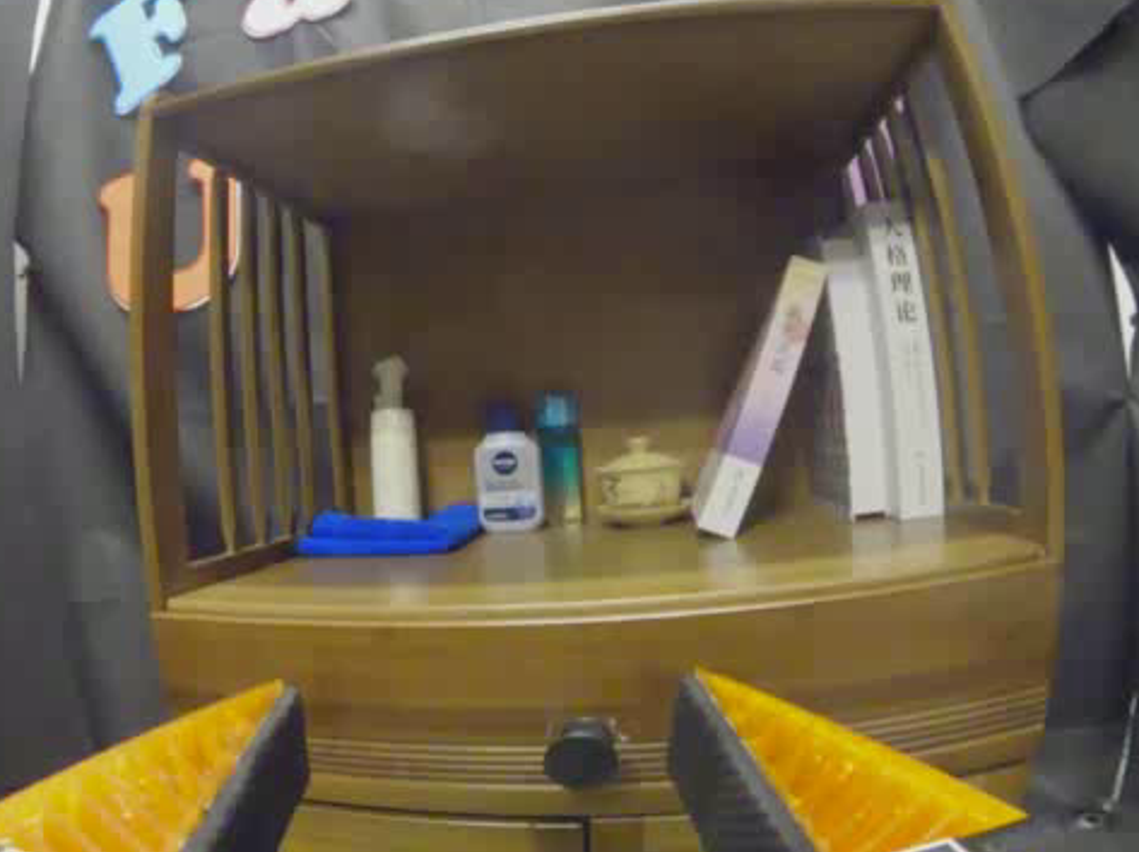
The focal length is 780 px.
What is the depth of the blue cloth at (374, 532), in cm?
67.0
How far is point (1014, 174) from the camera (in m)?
0.36
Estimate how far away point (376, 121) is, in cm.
56.8
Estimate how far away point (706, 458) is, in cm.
69.5
